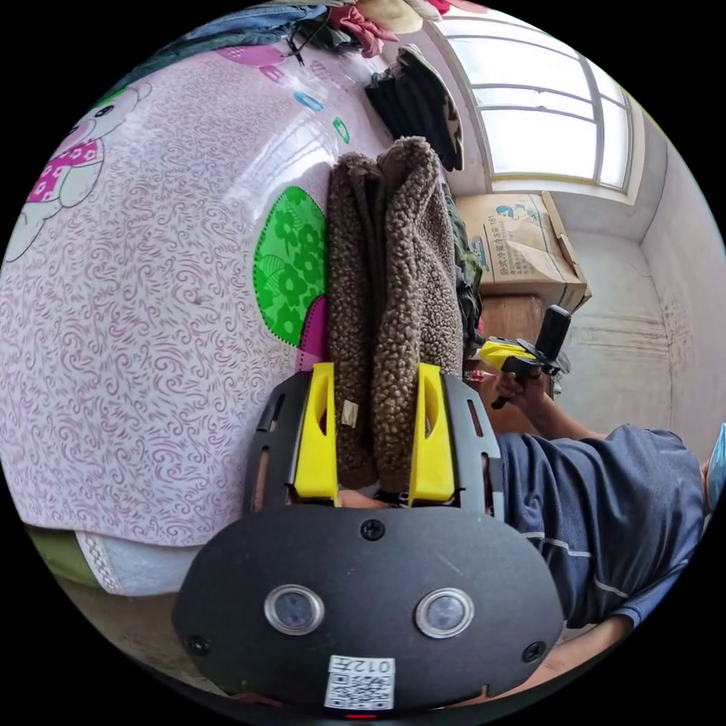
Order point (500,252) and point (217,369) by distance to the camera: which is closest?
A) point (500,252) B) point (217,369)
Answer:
B) point (217,369)
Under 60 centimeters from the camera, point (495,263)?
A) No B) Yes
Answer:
A) No
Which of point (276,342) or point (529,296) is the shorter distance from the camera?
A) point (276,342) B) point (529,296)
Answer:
A) point (276,342)
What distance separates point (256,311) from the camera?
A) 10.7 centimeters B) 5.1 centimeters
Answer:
A) 10.7 centimeters
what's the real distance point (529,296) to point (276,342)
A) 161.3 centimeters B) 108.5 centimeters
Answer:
A) 161.3 centimeters
